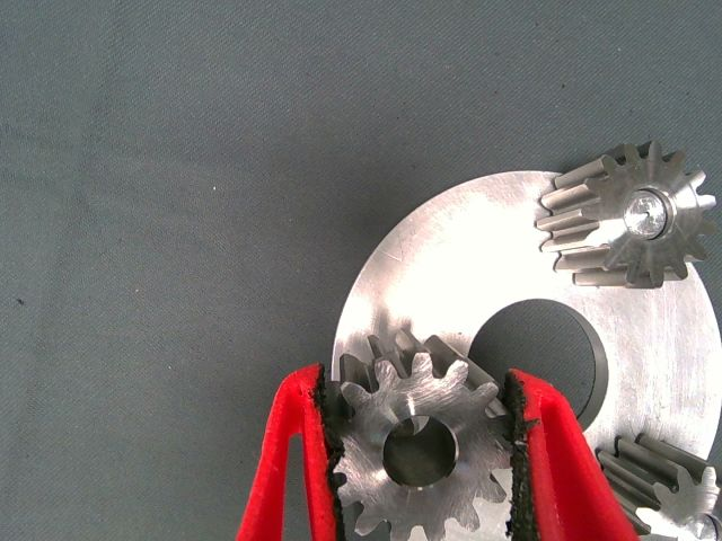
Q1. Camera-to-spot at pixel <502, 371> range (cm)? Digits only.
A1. 14.4

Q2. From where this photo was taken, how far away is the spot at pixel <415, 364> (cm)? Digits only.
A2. 8.9

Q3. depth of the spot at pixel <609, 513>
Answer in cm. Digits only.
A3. 6.3

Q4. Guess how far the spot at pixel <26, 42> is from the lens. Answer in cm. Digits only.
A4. 13.4

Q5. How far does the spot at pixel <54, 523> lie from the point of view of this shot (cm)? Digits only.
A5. 13.0

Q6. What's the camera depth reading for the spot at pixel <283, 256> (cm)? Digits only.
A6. 14.1

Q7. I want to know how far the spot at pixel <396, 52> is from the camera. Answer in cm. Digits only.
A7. 14.8

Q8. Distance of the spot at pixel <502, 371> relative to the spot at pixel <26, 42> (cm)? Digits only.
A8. 18.2

